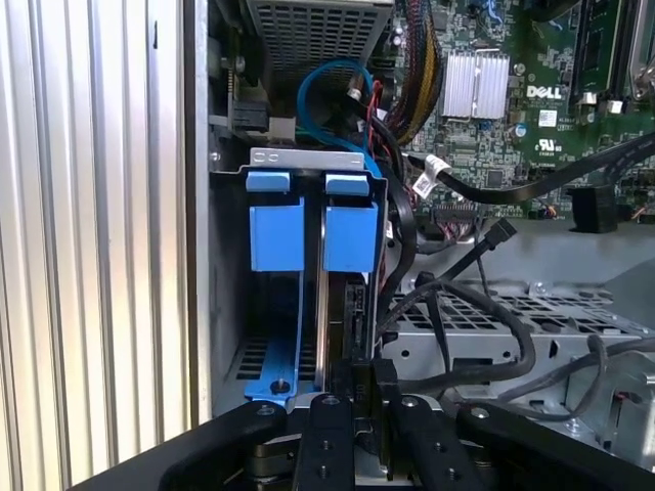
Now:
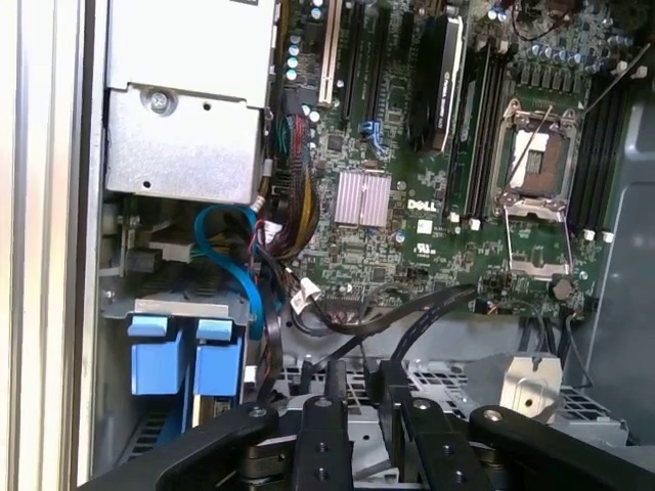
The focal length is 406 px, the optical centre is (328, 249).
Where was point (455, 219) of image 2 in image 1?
[592, 100]
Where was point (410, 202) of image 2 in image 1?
[530, 88]
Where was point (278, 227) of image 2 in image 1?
[385, 113]
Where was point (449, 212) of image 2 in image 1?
[582, 94]
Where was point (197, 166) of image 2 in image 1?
out of view
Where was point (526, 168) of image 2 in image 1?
out of view
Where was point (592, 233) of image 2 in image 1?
out of view
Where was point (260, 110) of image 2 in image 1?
out of view
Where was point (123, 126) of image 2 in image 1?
out of view
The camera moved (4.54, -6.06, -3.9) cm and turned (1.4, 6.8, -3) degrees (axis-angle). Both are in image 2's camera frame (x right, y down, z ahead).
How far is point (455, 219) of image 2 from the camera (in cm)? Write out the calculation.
In image 1: (592, 100)
Lens distortion: small
Corrected for the turn = (592, 100) rotated by (-1.4, -6.8, 3) degrees = (533, 132)
Shift in y = 132 - 219 = -87 px
Pixels from centre = 132 - 249 = -117 px
Depth = (focal length · move down - pixels from centre · move ahead) / shift = (406 · (-6.06) - (-117) · (-3.9)) / (-87) = (-2460.36 - 456.3) / (-87) = -2916.66 / (-87) = 33.5 cm
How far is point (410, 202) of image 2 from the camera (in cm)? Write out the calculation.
In image 1: (530, 88)
Lens distortion: small
Corrected for the turn = (530, 88) rotated by (-1.4, -6.8, 3) degrees = (479, 116)
Shift in y = 116 - 202 = -86 px
Pixels from centre = 116 - 249 = -133 px
Depth = (focal length · move down - pixels from centre · move ahead) / shift = (406 · (-6.06) - (-133) · (-3.9)) / (-86) = (-2460.36 - 518.7) / (-86) = -2979.06 / (-86) = 34.6 cm
